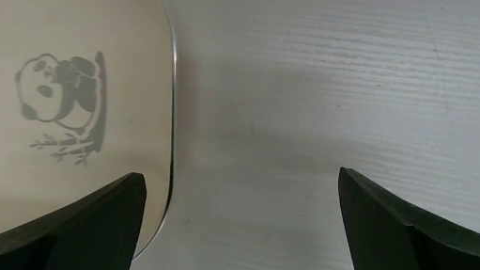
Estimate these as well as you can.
(1) Measure the sideways offset of the beige plate @ <63, 57> from the jaws.
Solution: 0.089 m to the left to line up with the beige plate @ <63, 57>.
(2) Along the approach vector, what's the offset from the TCP to the beige plate @ <63, 57>?
Solution: Estimated 0.063 m.
